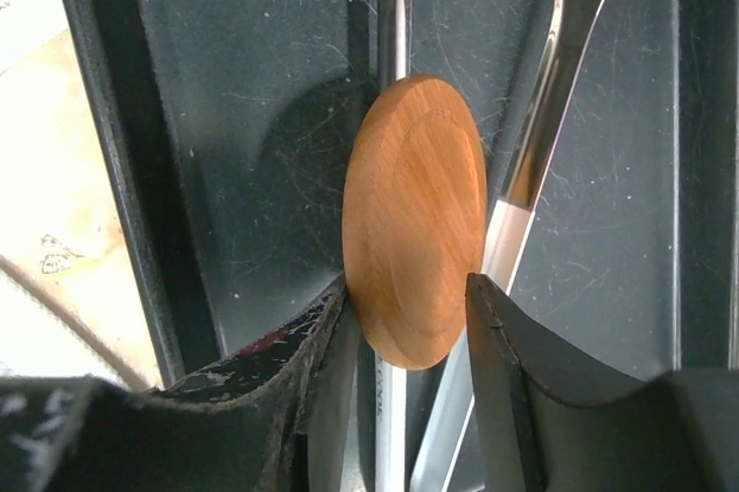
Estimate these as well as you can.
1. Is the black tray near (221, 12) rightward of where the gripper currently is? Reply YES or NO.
NO.
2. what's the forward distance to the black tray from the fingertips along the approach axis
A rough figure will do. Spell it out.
Seven centimetres.
